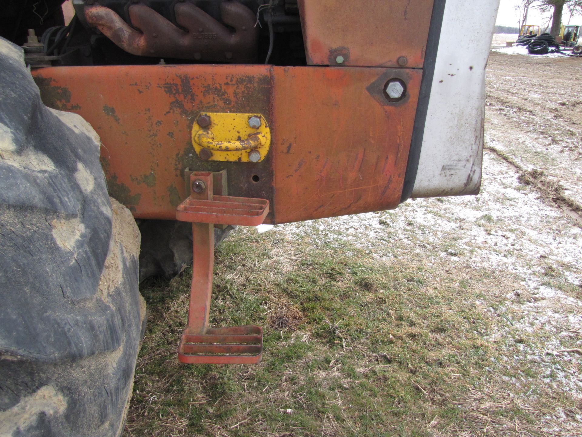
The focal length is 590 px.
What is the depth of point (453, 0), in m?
1.499
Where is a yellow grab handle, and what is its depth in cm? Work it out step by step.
Location: (228, 145)
Edge pixels: (194, 140), (263, 144)
Apparent span = √((263 - 194)² + (144 - 140)²) = 69 px
Physical span ≈ 17.6 cm
Depth = focal length × physical span / apparent span = 590 × 17.6 / 69 = 150.5 cm
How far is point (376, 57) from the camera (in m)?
1.505
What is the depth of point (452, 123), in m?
1.604
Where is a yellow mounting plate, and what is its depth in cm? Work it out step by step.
Location: (231, 137)
Edge pixels: (192, 134), (270, 139)
Apparent span = √((270 - 192)² + (139 - 134)²) = 78 px
Physical span ≈ 19.9 cm
Depth = focal length × physical span / apparent span = 590 × 19.9 / 78 = 150.5 cm
